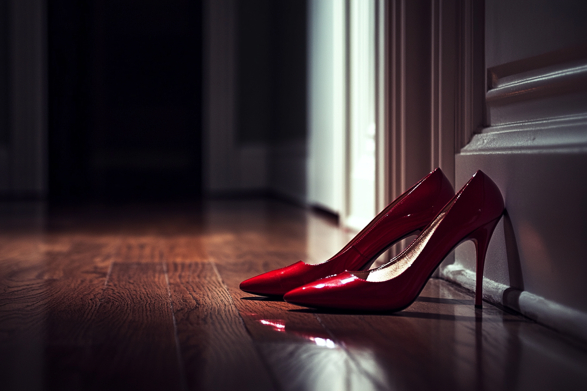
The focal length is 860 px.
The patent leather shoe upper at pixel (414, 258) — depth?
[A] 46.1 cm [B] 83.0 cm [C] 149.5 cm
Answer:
[B] 83.0 cm
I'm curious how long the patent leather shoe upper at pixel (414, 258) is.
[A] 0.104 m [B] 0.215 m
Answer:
[B] 0.215 m
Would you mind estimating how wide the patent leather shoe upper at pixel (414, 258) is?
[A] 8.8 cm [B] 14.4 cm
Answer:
[A] 8.8 cm
